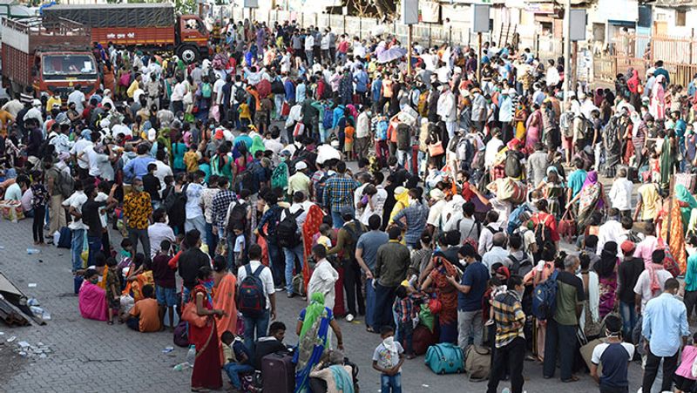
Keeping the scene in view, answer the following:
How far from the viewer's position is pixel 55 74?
119 ft

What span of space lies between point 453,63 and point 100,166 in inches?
729

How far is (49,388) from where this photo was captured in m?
14.4

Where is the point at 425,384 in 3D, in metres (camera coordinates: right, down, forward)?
(0.85, 2.08, 14.40)

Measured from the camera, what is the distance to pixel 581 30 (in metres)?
29.6

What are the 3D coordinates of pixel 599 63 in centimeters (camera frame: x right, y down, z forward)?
(796, -422, 4122)

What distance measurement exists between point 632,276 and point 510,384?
2080mm

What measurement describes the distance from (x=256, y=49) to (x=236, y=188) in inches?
1138

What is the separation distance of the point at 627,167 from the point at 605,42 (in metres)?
24.2

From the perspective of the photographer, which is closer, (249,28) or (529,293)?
(529,293)

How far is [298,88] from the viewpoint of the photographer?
1200 inches

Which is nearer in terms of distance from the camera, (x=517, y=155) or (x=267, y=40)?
(x=517, y=155)

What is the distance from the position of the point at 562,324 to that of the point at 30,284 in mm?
8434

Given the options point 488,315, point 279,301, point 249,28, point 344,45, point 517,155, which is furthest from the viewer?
point 249,28

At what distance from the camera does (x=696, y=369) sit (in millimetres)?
13000

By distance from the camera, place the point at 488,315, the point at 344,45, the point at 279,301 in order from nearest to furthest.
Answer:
the point at 488,315 → the point at 279,301 → the point at 344,45

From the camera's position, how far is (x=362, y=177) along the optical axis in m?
19.1

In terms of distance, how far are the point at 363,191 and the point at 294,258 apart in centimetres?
144

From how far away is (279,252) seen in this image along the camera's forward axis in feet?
59.2

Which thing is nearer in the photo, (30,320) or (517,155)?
(30,320)

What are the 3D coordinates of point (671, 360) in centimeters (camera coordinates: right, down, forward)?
(338, 172, 1363)

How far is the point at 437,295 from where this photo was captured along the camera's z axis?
15234 mm

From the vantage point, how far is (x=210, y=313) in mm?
14164
